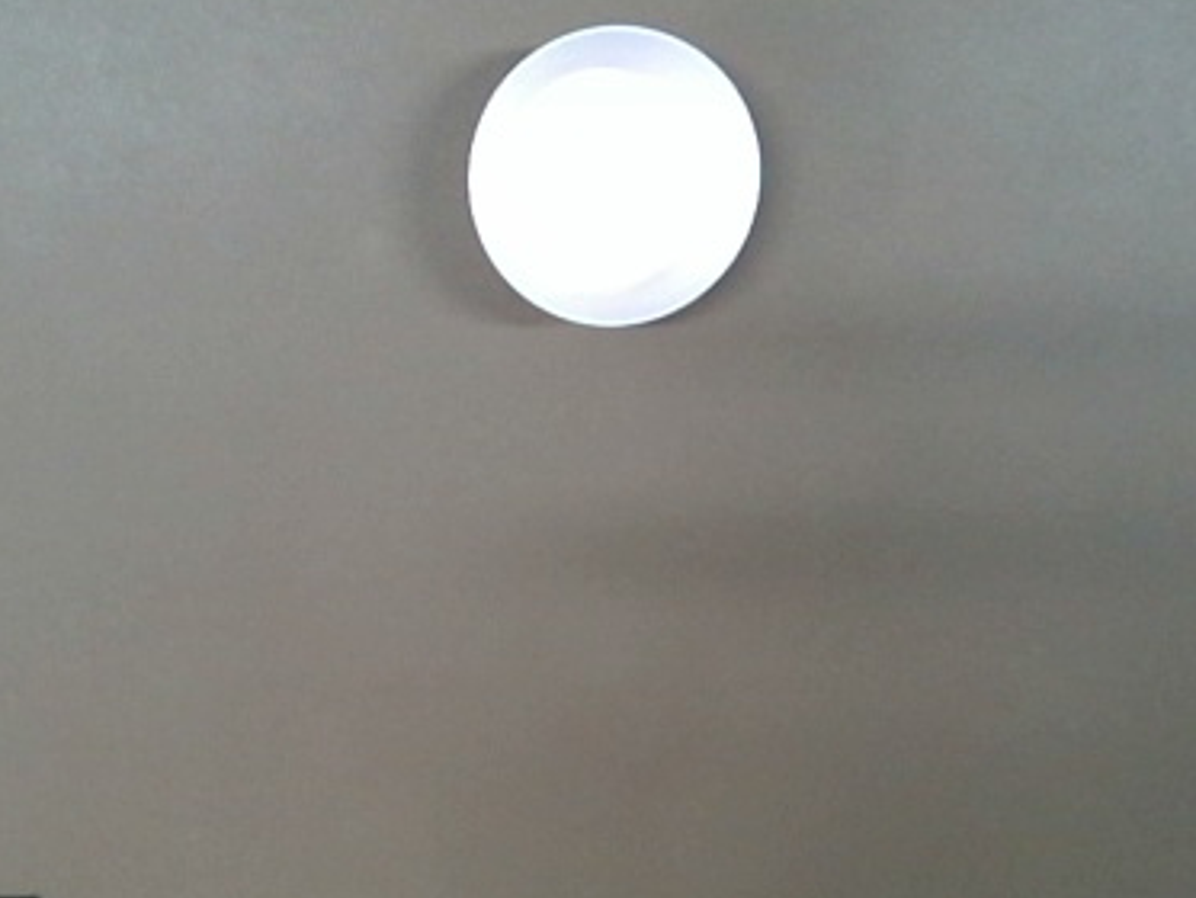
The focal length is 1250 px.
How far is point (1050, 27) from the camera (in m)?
0.538
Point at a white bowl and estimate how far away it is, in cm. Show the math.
Location: (614, 168)
Edges: (614, 27), (614, 325)
Apparent size = 325 − 27 = 298 px
Real size ≈ 12.4 cm
Distance from the camera = focal length × real size ÷ apparent size = 1250 × 12.4 ÷ 298 = 52.0 cm
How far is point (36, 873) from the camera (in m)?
0.635
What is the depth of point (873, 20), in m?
0.537
